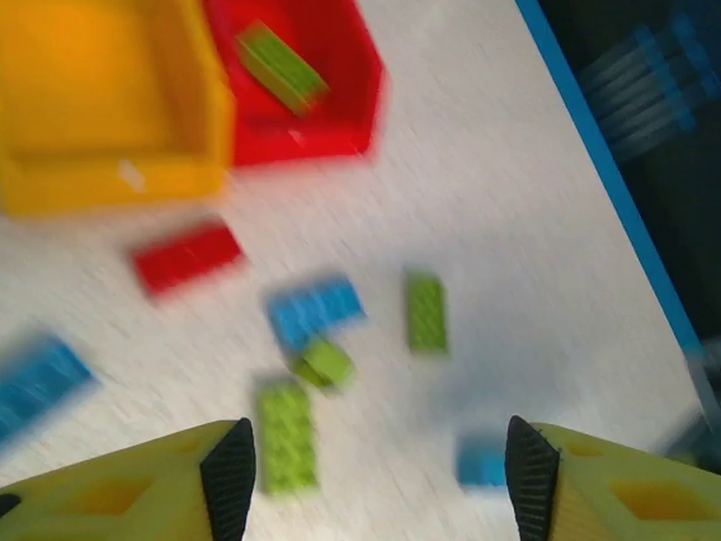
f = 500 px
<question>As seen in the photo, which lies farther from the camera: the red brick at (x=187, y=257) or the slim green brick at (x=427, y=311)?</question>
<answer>the slim green brick</answer>
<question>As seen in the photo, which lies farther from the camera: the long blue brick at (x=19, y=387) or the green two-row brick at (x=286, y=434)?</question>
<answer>the green two-row brick</answer>
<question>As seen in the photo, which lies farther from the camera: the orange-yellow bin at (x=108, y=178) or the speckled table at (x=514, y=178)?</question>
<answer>the speckled table</answer>
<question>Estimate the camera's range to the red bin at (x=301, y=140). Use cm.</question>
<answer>34.9cm</answer>
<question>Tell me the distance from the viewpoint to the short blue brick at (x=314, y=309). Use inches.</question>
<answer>13.3in</answer>
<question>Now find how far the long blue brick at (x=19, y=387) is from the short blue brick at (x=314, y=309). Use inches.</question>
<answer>6.6in</answer>
